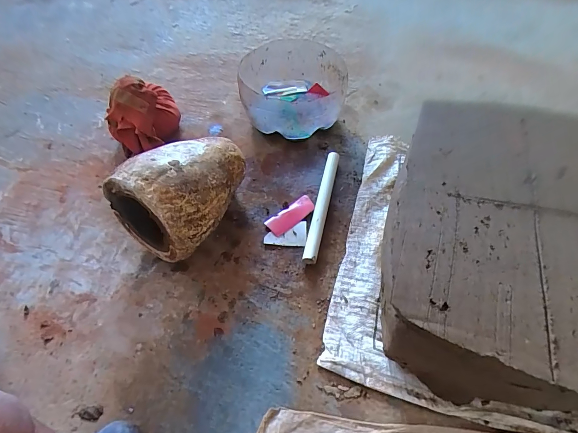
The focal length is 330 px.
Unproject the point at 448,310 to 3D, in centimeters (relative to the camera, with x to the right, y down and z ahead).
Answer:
(18.6, 11.0, 38.3)

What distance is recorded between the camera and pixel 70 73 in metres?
0.97

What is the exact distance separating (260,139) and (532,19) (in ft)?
3.42

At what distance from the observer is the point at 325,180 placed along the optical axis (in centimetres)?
69.2

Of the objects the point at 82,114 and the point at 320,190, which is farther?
the point at 82,114

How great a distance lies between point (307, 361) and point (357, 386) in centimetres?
8.2

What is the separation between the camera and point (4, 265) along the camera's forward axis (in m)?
0.61

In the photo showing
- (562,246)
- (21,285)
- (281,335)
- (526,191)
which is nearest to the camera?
(562,246)

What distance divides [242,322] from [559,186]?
0.51 meters

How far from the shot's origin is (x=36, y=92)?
35.87 inches

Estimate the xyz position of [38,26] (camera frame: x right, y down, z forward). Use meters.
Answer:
(-0.817, -0.620, 1.074)

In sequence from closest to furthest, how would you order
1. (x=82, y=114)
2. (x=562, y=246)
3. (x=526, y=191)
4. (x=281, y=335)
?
(x=562, y=246) → (x=526, y=191) → (x=281, y=335) → (x=82, y=114)

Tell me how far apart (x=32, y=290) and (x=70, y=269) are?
6.7 cm

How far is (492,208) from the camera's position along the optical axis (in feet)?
1.46

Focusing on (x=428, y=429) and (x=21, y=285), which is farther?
(x=21, y=285)

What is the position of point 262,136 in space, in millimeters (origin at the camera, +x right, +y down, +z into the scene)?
(-62, -186, 768)

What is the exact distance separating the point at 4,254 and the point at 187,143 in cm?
41.2

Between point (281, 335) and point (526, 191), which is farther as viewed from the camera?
point (281, 335)

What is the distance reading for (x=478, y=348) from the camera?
1.183ft

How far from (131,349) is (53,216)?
0.34 meters

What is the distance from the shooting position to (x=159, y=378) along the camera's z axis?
50.2 centimetres

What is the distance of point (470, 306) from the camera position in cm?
38.2

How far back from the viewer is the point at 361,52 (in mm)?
963
